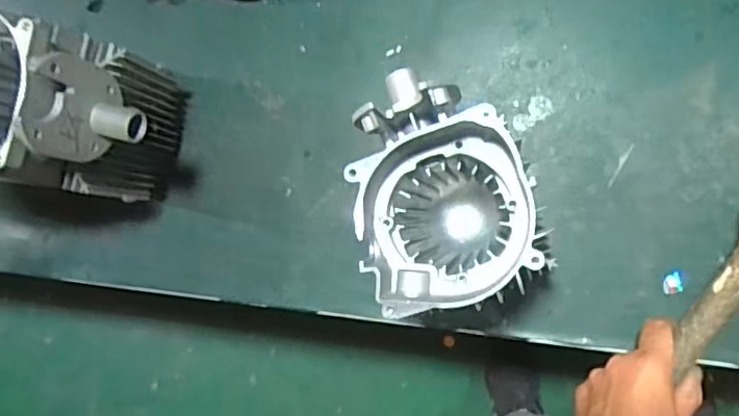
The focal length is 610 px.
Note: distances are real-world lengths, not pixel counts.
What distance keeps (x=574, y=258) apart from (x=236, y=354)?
0.989 m

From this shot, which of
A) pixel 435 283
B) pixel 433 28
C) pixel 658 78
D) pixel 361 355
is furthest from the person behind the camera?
pixel 361 355

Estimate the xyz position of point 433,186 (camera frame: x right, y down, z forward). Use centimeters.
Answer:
(5.9, -1.9, 54.3)

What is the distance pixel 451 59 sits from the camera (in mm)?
581

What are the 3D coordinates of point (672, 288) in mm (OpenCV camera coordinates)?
(275, 73, 523)

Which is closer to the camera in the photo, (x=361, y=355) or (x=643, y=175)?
(x=643, y=175)

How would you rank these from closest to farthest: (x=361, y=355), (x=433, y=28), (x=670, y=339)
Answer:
(x=670, y=339), (x=433, y=28), (x=361, y=355)

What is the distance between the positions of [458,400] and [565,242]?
83.6cm

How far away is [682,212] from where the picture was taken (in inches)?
20.82

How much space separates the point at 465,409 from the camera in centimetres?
129.5

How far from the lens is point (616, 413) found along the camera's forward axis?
43.8 centimetres

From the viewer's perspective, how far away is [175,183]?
635mm

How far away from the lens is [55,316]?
150.0 cm

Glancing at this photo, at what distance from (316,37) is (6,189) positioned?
339mm

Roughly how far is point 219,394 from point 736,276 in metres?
1.178

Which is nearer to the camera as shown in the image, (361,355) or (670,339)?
(670,339)

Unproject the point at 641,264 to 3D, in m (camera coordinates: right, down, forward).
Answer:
(0.252, 0.052, 0.538)

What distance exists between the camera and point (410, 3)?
1.934 ft

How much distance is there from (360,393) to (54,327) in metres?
0.738

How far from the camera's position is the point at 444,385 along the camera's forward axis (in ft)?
4.240

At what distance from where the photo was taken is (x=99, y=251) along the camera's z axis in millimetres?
671

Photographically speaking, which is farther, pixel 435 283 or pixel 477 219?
pixel 477 219

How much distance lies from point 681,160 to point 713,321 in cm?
15.0
